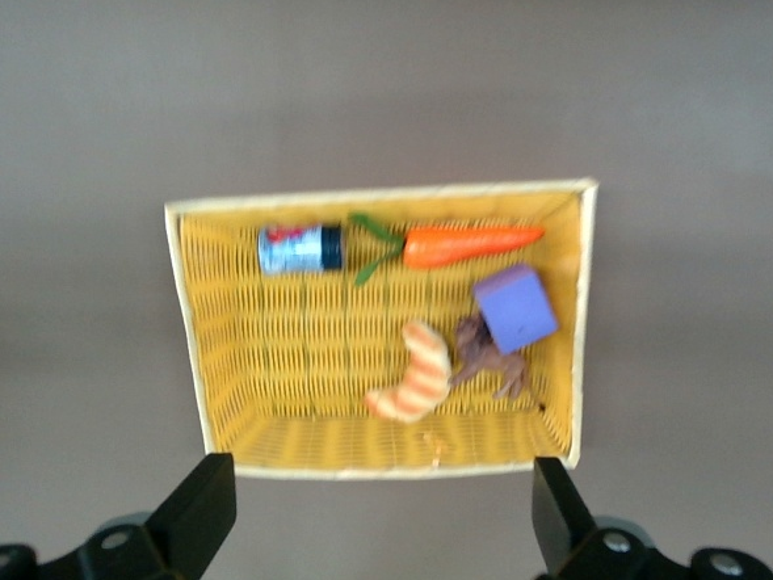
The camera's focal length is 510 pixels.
Operator: Lateral offset direction of the small labelled bottle relative to the TCP: left or right?
Robot: Left.
Operator: Lateral offset direction of the yellow basket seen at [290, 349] relative to the TCP: left or right?
Robot: Left.
Operator: Lateral offset direction of the purple cube relative to the TCP: left or right?
Robot: Right.
Operator: Under 7 inches from my fingertips to the striped croissant toy?
Robot: No.
Operator: How far forward, along the gripper's axis, is the purple cube from the tips of the jaws? (in inches) Round it.
Robot: 13 inches.
Operator: What depth does the camera see the small labelled bottle at? (in inches) Round it.
Robot: 19 inches.
